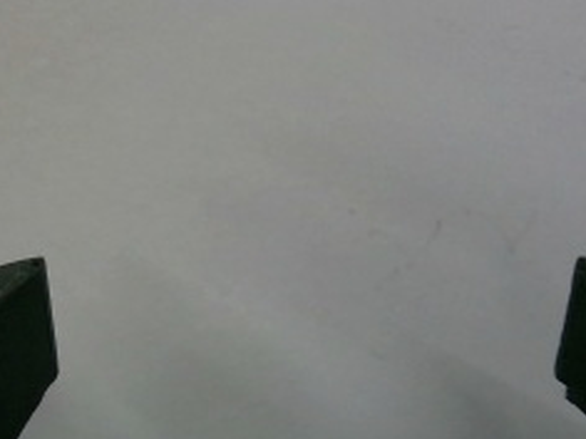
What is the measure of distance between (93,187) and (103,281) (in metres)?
0.029

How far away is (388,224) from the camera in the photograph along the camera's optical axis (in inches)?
5.41

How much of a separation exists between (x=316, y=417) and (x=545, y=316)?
0.057 meters

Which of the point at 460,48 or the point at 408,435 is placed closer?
the point at 408,435

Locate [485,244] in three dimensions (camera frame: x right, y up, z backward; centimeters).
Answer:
(4.7, -0.6, -13.5)

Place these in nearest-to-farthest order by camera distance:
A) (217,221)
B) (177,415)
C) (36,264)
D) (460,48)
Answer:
(36,264), (177,415), (217,221), (460,48)

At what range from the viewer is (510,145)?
0.510ft

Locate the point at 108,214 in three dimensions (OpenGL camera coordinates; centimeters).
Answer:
(-4.7, 0.1, -13.5)

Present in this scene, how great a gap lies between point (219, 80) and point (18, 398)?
11.6 centimetres

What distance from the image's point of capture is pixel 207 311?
12.1cm

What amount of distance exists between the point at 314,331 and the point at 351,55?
0.316ft

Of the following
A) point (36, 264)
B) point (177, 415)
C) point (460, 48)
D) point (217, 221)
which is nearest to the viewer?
point (36, 264)

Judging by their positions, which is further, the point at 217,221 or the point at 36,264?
the point at 217,221

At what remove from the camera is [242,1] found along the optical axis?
0.191 m

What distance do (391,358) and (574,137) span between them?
8.9cm

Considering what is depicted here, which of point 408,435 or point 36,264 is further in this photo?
point 408,435

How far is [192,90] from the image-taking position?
0.164 m

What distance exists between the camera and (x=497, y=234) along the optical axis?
137 mm

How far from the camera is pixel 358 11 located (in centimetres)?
19.0

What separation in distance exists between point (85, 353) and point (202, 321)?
26 millimetres

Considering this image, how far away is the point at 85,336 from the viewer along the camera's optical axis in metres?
0.116

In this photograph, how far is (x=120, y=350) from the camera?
11.4 cm

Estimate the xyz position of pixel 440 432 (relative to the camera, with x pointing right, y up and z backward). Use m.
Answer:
(0.029, -0.043, -0.108)
